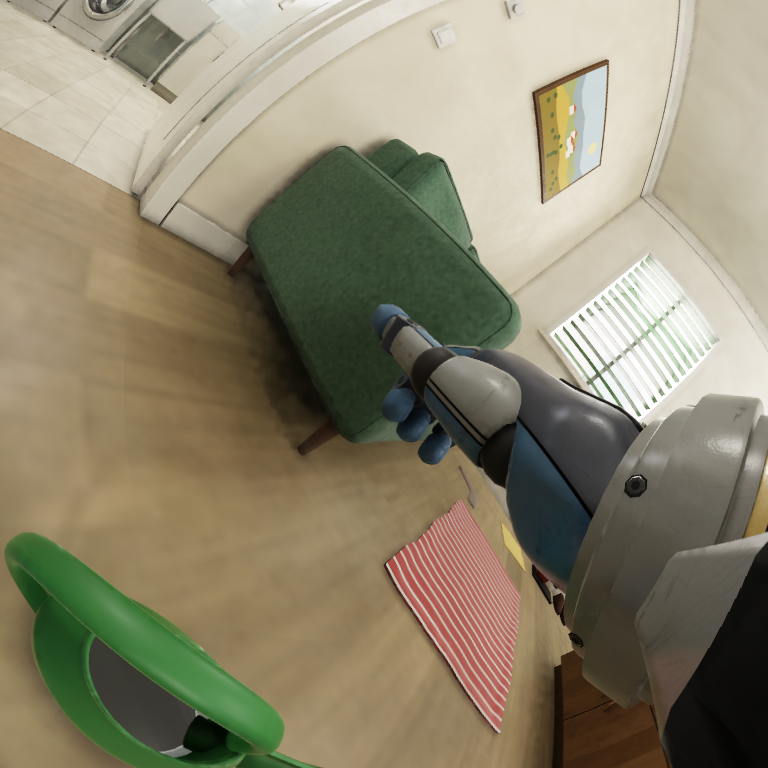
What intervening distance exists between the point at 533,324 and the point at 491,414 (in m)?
2.805

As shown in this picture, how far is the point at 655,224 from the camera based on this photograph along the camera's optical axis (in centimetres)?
212.9

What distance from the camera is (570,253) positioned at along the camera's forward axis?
2.478 metres

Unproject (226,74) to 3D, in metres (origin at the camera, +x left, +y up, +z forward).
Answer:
(0.504, 0.989, 0.639)

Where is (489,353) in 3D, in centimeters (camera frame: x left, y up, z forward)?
(-3.7, 1.1, 11.1)

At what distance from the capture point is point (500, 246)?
1932 millimetres

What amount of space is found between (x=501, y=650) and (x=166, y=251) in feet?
5.583

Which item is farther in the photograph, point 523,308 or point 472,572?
point 523,308

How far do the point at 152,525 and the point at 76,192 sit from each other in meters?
0.860

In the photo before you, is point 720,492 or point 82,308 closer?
point 720,492

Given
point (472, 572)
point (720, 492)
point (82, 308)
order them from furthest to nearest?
point (472, 572), point (82, 308), point (720, 492)

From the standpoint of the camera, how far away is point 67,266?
41.2 cm

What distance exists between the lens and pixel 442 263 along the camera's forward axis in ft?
2.103

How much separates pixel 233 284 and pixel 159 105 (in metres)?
2.216

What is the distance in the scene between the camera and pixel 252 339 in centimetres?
91.9

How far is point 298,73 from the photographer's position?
0.607 metres

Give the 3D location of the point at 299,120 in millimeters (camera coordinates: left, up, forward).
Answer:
(255, 796, 756)

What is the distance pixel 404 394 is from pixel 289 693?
1.642 ft

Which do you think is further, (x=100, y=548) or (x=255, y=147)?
(x=255, y=147)

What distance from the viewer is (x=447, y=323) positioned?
2.028 ft

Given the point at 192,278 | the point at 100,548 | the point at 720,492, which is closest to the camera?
the point at 720,492

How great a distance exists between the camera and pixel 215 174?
0.771 metres

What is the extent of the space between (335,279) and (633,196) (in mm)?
3239
